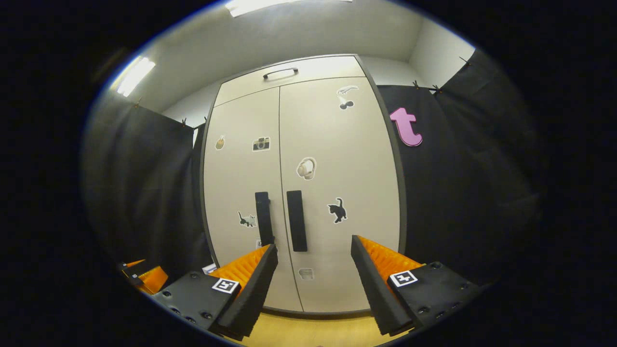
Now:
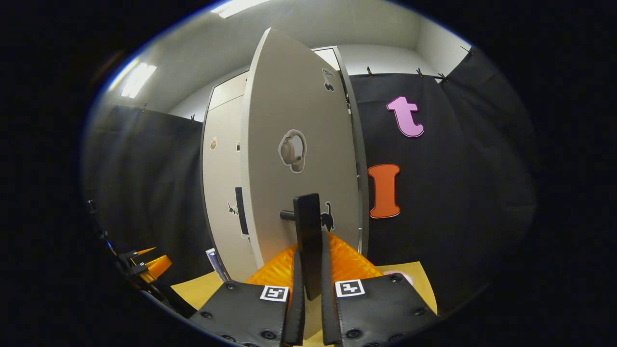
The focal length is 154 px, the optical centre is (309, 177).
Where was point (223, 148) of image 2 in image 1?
[231, 148]
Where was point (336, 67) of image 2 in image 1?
[363, 74]
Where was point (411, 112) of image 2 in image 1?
[411, 122]
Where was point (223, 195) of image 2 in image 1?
[228, 202]
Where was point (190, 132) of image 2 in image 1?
[181, 136]
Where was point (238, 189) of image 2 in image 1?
[260, 194]
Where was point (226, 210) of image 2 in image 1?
[234, 220]
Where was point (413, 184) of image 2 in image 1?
[414, 191]
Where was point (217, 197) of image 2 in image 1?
[219, 203]
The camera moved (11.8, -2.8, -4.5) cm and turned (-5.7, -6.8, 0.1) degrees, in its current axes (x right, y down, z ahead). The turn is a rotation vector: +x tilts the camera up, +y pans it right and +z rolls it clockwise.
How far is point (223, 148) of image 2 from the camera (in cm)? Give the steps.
Match in image 1: (231, 148)
Lens distortion: too large to triangulate
Depth ≈ 44.3 cm
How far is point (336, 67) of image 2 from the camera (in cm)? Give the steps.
Match in image 1: (363, 74)
Lens distortion: too large to triangulate
Depth ≈ 33.9 cm
